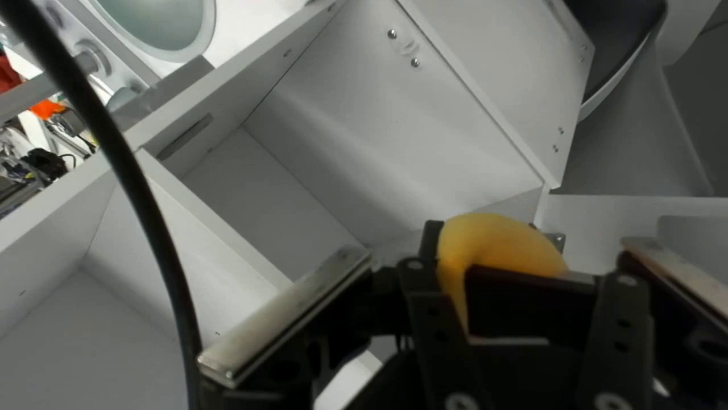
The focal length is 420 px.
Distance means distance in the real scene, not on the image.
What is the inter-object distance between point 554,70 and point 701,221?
23.7 centimetres

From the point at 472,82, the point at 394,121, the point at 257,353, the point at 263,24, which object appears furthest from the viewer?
the point at 394,121

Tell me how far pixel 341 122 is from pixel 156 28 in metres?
0.192

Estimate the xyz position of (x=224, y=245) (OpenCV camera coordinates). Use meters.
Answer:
(-0.067, 0.019, 0.199)

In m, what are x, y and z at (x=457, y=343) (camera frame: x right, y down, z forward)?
(0.019, 0.028, 0.084)

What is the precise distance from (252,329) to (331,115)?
376 millimetres

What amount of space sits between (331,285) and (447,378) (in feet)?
0.163

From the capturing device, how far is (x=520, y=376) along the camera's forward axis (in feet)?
0.281

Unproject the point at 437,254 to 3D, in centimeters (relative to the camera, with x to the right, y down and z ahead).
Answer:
(2.4, 1.6, 13.6)

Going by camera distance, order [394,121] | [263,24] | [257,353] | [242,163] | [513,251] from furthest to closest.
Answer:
[242,163], [394,121], [263,24], [513,251], [257,353]

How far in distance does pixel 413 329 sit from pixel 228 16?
12.08 inches

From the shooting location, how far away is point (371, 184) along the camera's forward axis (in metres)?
0.493

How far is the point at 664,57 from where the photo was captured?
17.29 inches

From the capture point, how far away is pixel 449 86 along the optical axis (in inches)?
14.58

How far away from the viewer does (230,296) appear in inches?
9.59

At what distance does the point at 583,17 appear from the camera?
55.5cm

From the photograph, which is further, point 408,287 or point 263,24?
point 263,24

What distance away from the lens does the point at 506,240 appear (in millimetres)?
142

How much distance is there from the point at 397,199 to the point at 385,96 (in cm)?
13.1

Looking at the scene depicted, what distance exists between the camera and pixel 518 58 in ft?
1.371

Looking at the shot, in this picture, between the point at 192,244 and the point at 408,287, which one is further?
the point at 192,244

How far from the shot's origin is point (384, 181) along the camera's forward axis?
480 millimetres

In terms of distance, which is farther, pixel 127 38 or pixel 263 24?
pixel 127 38
